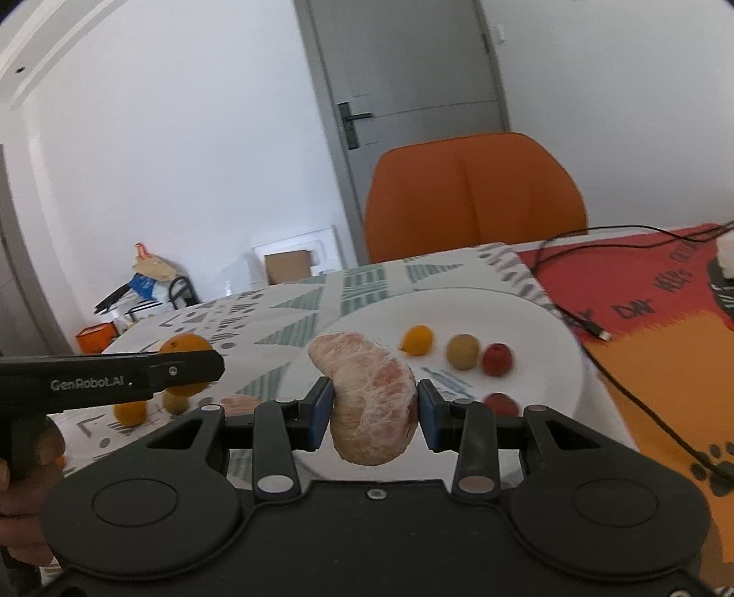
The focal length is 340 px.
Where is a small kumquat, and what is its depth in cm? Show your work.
Position in the image: (416, 340)
Edge pixels: (401, 340), (433, 340)
Size in the image = 433 - 401 = 32 px
Real size ~ 2.7 cm
Distance = focal length * real size / size in the image = 340 * 2.7 / 32 = 28.7 cm
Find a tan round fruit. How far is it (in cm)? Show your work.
Position in the image: (464, 352)
Edge pixels: (462, 333), (462, 370)
Size in the image = 370 - 333 = 37 px
Real size ~ 2.8 cm
Distance = focal length * real size / size in the image = 340 * 2.8 / 37 = 25.7 cm
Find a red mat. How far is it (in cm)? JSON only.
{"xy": [652, 294], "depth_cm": 28.3}
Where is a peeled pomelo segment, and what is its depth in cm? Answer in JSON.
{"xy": [372, 397], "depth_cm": 12.2}
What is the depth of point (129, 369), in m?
0.116
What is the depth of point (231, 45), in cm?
125.0
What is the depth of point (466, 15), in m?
1.182
